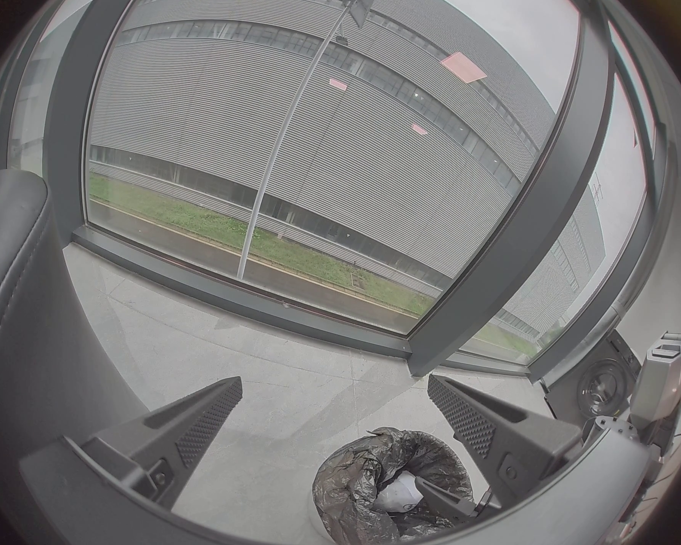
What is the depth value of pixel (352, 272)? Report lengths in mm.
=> ~622 mm
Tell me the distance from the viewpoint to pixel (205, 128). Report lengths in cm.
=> ~36.7 cm
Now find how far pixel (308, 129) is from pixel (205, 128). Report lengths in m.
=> ~0.262 m
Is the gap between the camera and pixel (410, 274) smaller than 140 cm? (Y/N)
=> Y
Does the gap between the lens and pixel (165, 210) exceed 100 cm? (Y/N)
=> N
